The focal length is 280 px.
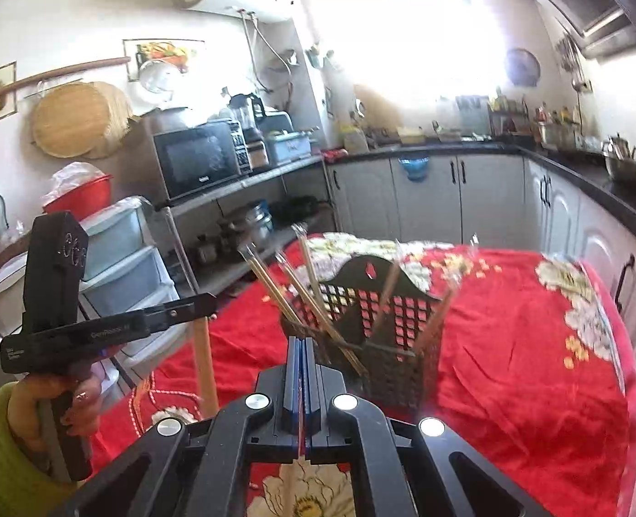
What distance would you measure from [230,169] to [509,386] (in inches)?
47.32

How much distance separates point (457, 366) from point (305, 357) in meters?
0.289

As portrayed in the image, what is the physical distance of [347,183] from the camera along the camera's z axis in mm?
1784

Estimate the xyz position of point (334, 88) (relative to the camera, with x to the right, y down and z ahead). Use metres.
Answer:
(0.159, -1.398, 2.003)

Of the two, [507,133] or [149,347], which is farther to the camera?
[507,133]

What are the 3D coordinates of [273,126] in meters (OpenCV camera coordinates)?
(-0.274, -0.855, 1.648)

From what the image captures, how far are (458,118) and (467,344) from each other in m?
1.951

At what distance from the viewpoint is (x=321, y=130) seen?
1.943 metres

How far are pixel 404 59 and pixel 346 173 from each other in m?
1.141

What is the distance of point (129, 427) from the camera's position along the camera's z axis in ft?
0.961

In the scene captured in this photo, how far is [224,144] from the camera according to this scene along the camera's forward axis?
3.604ft

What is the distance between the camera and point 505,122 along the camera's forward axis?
143.4cm

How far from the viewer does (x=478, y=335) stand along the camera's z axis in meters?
0.345

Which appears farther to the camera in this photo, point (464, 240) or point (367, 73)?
point (367, 73)

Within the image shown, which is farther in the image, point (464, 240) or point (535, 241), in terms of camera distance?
point (464, 240)

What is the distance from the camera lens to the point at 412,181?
153.0 cm

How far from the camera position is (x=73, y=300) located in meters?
0.153

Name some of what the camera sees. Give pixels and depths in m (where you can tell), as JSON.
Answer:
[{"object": "microwave", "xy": [197, 159], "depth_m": 0.983}, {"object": "basket", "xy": [393, 342]}]
